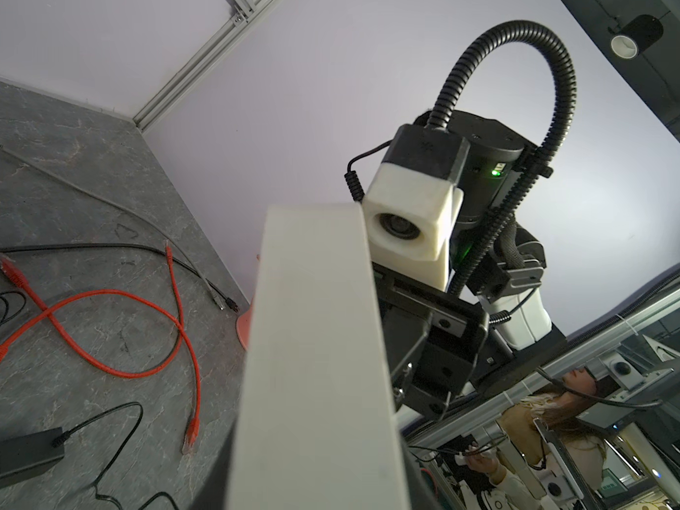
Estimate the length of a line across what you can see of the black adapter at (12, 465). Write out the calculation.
Real size ≈ 3.6 cm
Endpoints: (4, 440), (18, 482)
Size in the image = √((18 - 4)² + (482 - 440)²) = 44 px
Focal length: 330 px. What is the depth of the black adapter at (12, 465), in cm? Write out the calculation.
Distance = focal length × real size / size in the image = 330 × 3.6 / 44 = 27.0 cm
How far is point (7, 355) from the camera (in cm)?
33.4
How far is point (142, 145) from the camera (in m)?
0.810
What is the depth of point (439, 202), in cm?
12.6
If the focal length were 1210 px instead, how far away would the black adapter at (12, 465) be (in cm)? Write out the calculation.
Distance = focal length × real size / size in the image = 1210 × 3.6 / 44 = 99.0 cm
